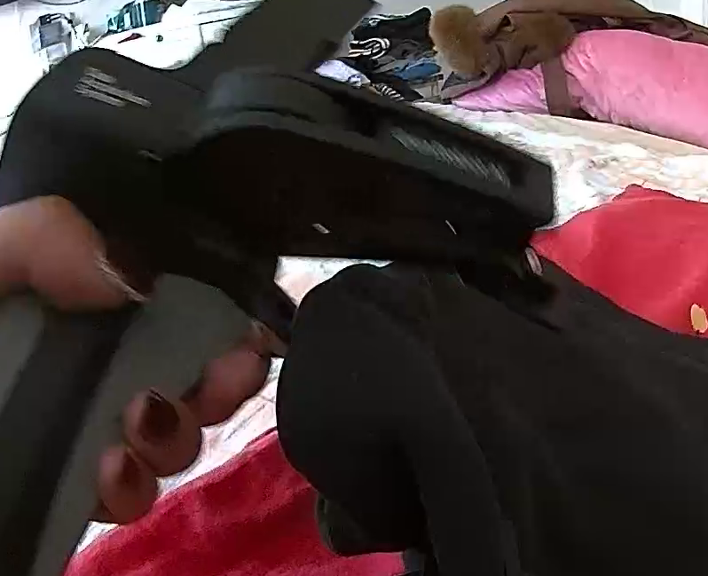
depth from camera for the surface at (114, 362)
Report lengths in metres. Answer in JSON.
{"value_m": 0.109}

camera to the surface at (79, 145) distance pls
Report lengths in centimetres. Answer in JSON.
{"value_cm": 8.9}

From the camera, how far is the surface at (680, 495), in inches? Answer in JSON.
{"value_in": 4.9}

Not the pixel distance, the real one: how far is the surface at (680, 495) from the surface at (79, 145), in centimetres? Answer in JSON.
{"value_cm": 17.0}

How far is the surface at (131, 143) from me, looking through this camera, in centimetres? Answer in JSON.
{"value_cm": 9.2}

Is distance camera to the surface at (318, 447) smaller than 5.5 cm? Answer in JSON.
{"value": false}

